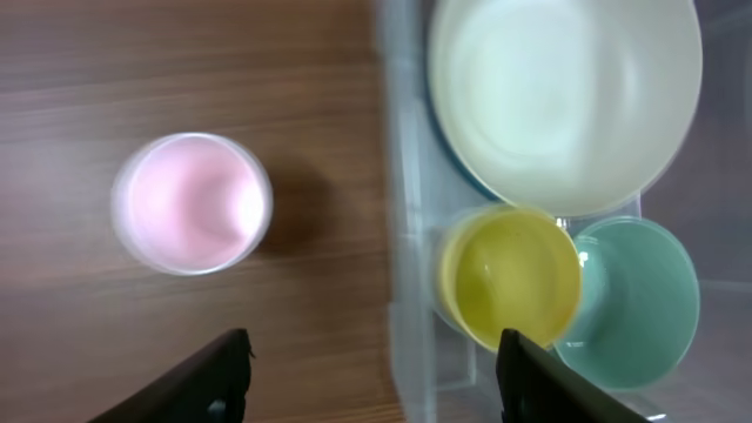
How big is the gap between the gripper tips and the container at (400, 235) in centimetres? Use a full sentence. -> The container sits 21.9 centimetres from the gripper's fingertips.
Is the gripper currently to the right of the pink cup, so that it must move left? -> Yes
How far ahead of the fingertips is the pink cup, measured along the gripper's pointing direction in centimetres? Use a full sentence. -> Along the tool axis, the pink cup sits beyond the tool tip by 15.2 centimetres.
